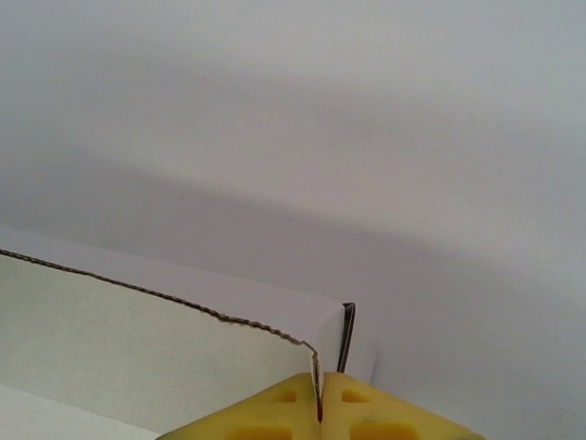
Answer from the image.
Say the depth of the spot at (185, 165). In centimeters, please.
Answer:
approx. 27.8 centimeters
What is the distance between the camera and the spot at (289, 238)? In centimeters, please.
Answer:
approx. 23.7 centimeters
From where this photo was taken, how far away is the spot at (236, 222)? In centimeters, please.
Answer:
approx. 24.9 centimeters
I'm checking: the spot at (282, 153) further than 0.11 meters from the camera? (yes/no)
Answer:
yes
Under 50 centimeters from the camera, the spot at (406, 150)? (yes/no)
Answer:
yes
